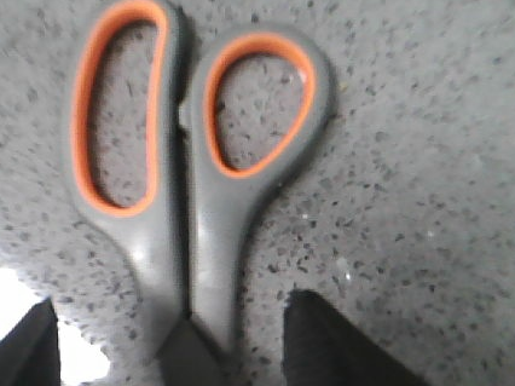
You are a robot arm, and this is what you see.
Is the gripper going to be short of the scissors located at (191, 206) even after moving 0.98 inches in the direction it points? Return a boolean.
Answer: True
